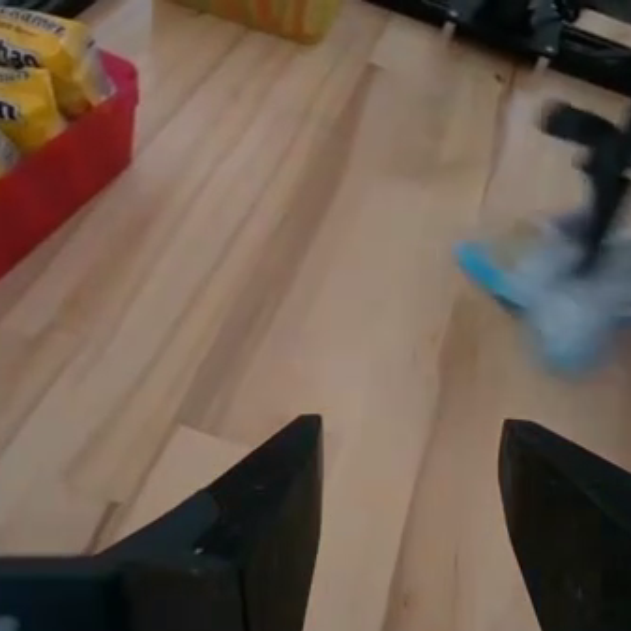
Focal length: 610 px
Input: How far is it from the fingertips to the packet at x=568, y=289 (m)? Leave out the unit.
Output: 0.352
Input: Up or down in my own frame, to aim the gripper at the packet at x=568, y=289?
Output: down
